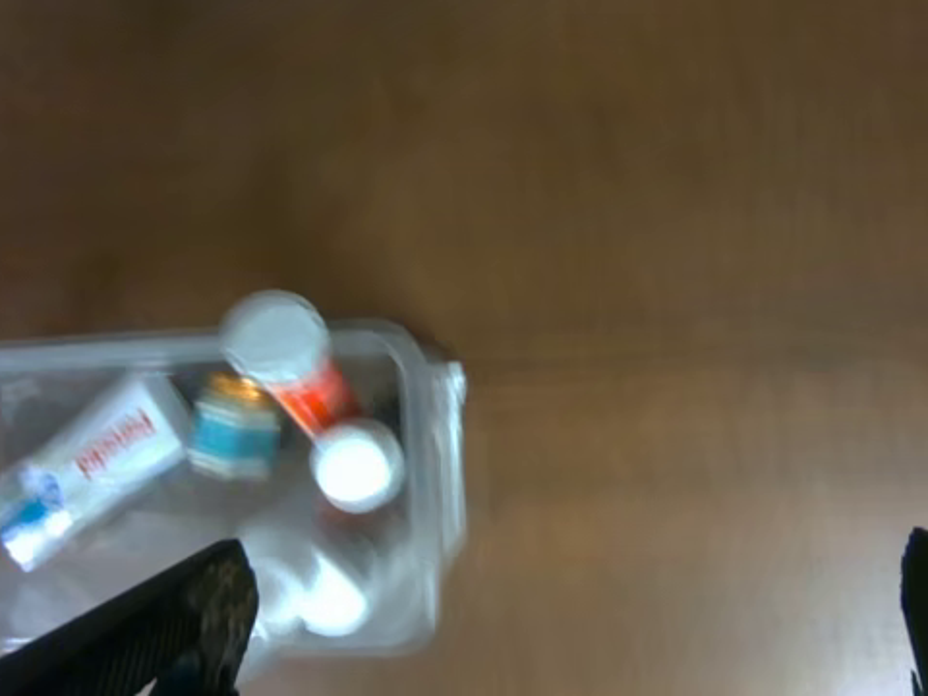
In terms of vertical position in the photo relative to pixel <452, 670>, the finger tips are further up.
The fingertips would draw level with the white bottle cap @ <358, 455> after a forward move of 5.0 in.
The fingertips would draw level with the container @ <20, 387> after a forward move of 10.4 in.
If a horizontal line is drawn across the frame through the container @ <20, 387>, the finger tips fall below it.
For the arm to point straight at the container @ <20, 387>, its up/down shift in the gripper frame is 4.4 in down.
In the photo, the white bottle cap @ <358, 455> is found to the left of the gripper.
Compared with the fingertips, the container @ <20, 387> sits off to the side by 13.0 in left.
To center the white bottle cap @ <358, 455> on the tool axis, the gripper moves 2.9 in left and 2.6 in down.
